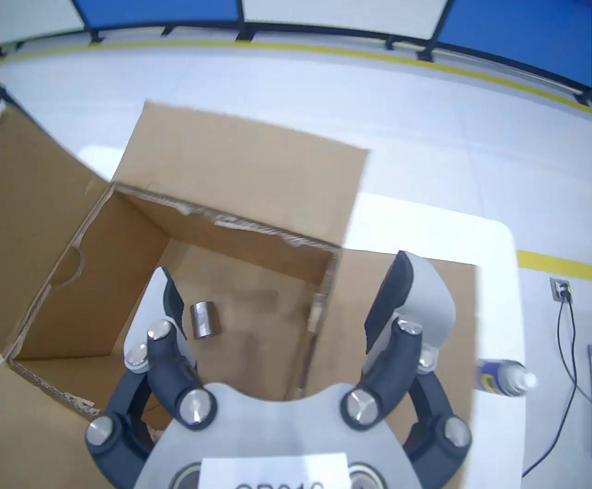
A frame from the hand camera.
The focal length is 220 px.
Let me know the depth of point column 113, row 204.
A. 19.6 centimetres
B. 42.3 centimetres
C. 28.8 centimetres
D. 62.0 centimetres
C
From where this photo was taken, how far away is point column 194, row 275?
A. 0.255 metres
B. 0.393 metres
B
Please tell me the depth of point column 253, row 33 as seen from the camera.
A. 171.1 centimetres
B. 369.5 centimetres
A
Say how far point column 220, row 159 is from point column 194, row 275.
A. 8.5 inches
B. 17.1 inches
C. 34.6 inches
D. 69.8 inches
A
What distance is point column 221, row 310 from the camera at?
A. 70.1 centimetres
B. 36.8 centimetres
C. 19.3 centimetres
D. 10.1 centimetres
B
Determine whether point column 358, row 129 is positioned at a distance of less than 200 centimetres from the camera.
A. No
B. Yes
B
